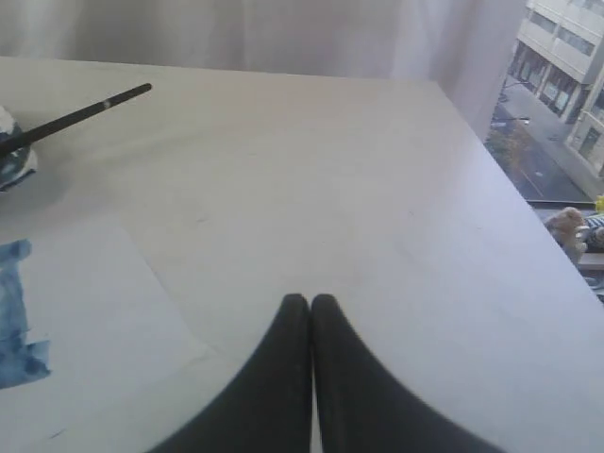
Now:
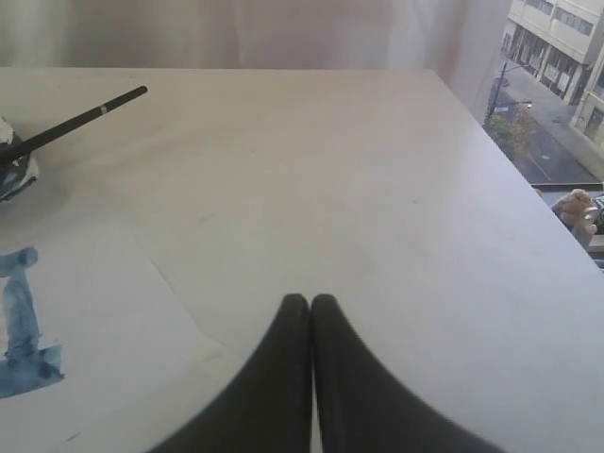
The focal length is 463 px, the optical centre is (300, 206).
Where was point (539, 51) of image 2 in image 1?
[539, 69]
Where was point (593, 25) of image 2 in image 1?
[594, 45]
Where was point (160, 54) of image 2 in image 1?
[165, 51]
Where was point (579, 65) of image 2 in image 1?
[579, 85]
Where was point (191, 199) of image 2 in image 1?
[188, 199]
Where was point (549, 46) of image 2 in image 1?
[550, 65]
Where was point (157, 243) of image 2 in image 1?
[152, 241]
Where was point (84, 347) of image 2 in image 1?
[74, 344]
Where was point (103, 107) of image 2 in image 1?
[106, 102]
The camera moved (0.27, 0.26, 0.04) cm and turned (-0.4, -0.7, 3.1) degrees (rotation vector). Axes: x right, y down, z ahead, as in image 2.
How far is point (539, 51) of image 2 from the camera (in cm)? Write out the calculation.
In image 1: (539, 69)
Lens distortion: small
Without the rotation = (539, 69) rotated by (0.4, 0.7, -3.1) degrees = (539, 52)
Parallax in y = 52 − 51 = 1 px, too small to triangulate
Depth by eye ≈ 282.6 cm
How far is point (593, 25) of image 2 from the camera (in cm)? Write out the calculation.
In image 1: (594, 45)
Lens distortion: small
Without the rotation = (594, 45) rotated by (0.4, 0.7, -3.1) degrees = (593, 24)
Parallax in y = 24 − 25 = -1 px, too small to triangulate
Depth by eye ≈ 243.2 cm
